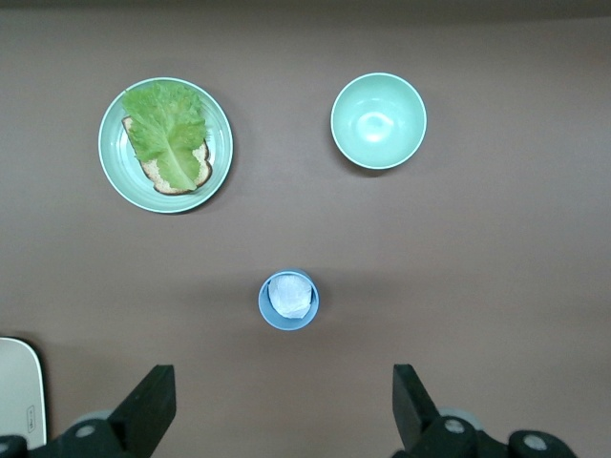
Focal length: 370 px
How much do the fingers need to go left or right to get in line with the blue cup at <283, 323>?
0.027 metres to the left.

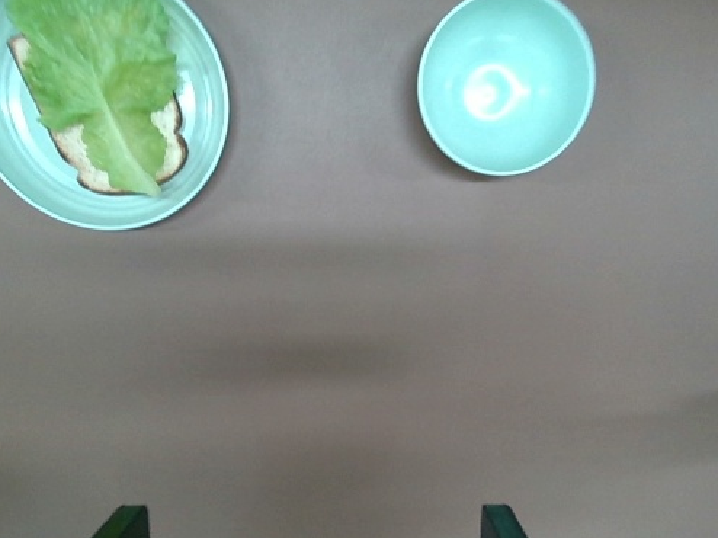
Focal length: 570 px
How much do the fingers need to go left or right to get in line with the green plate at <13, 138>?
0.262 metres to the left.

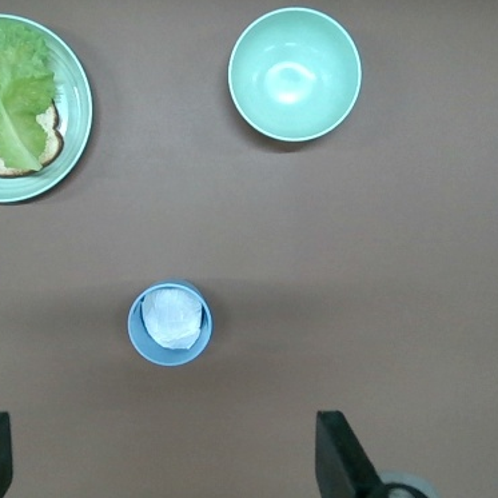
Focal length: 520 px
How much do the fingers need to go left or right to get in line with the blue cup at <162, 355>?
0.028 metres to the left.

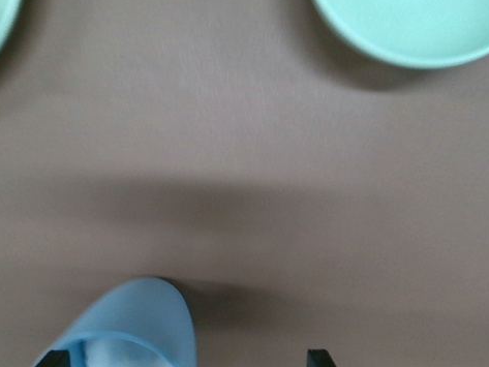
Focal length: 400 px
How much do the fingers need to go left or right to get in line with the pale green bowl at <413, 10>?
0.128 metres to the right.

